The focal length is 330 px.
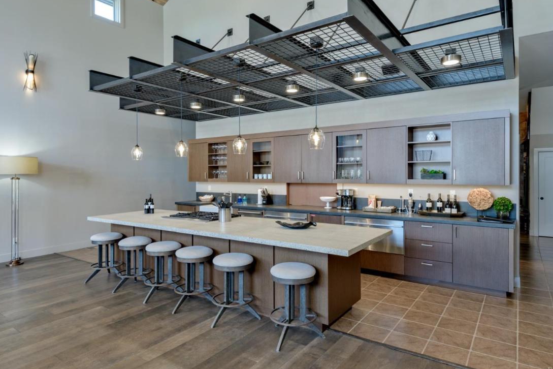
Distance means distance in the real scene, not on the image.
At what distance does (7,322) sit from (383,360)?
3.43 meters

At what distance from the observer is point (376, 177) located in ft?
16.0

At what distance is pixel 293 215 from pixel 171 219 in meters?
2.02

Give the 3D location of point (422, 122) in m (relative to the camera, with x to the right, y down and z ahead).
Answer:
(1.98, -0.84, 4.48)

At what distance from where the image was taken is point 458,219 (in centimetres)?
403

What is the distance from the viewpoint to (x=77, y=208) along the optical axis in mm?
6330

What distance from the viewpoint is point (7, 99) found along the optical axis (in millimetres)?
5386

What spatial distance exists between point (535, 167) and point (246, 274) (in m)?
7.77

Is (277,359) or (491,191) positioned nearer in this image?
(277,359)

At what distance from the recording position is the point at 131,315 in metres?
3.29

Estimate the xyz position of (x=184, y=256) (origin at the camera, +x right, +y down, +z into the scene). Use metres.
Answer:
(-0.93, 0.73, 3.36)

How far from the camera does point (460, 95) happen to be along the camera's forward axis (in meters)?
4.47

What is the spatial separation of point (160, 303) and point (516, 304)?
3839 mm

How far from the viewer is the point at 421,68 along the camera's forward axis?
368 centimetres

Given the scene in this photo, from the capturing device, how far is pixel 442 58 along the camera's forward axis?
3149 mm

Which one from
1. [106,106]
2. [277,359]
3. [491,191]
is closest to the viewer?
[277,359]

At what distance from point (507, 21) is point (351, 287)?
2.67 m

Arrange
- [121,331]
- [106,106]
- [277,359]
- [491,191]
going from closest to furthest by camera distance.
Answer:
[277,359] → [121,331] → [491,191] → [106,106]

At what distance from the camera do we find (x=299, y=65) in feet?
11.4

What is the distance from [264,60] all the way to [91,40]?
15.9ft

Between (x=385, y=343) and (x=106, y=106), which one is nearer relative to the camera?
(x=385, y=343)

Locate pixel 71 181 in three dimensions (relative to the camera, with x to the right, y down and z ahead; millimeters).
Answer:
(-3855, -53, 6219)

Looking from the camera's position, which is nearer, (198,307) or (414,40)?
(198,307)
